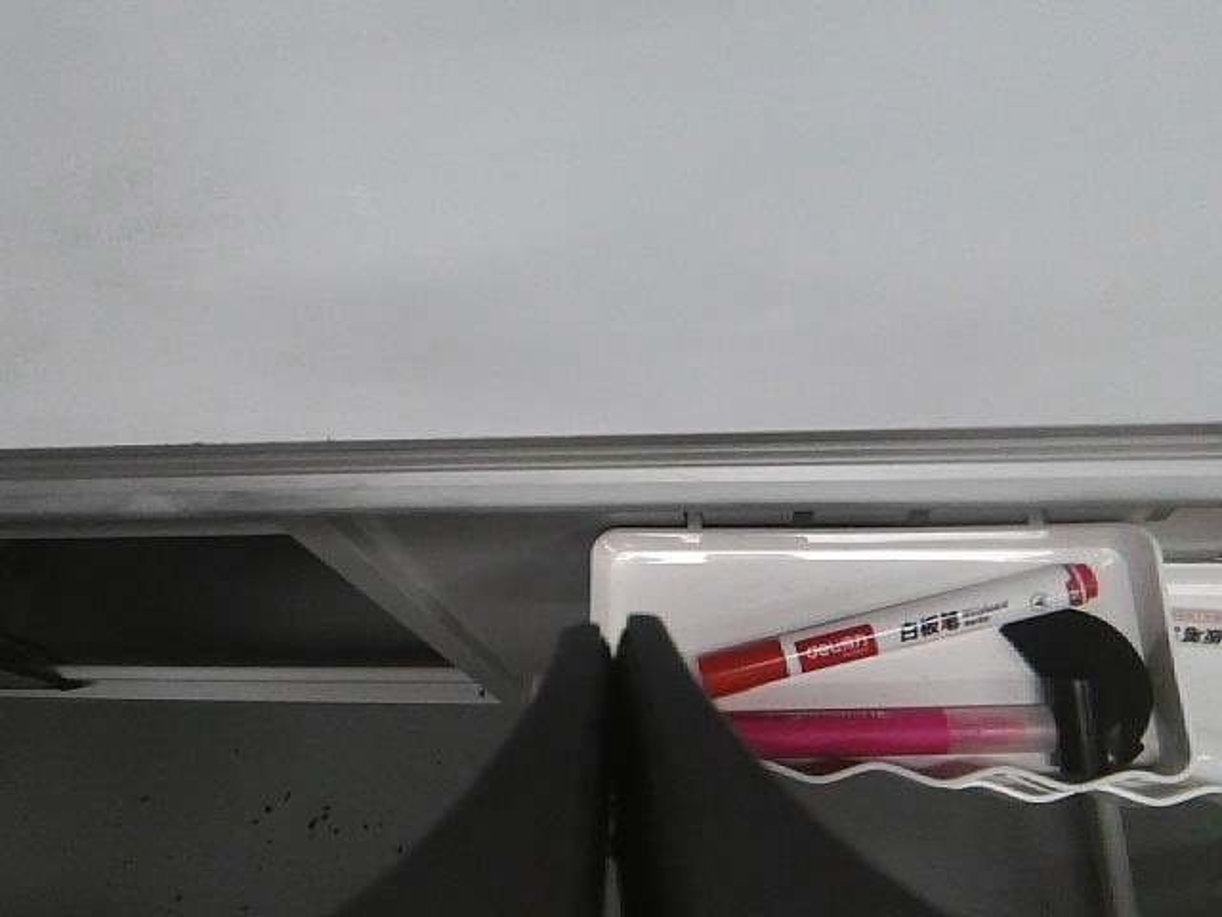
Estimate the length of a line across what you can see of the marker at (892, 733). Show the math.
Physical span ≈ 1.5 cm
Endpoints: (892, 709), (893, 755)
Span in pixels = √((893 − 892)² + (755 − 709)²) = 46 px
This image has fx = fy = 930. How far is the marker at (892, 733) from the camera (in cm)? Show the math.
Depth = focal length × physical span / span in pixels = 930 × 1.5 / 46 = 30.3 cm
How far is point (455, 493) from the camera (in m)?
0.22
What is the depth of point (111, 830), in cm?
108.2
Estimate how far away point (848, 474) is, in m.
0.21
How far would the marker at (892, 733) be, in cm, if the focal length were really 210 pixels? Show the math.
Depth = focal length × physical span / span in pixels = 210 × 1.5 / 46 = 6.8 cm
